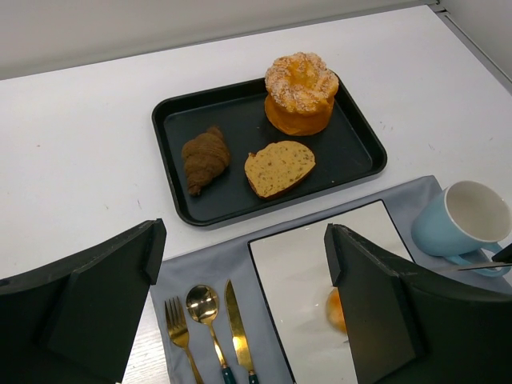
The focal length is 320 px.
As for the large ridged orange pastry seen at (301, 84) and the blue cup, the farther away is the large ridged orange pastry.
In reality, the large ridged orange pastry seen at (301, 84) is 10.2 cm wide.
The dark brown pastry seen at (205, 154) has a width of 7.0 cm.
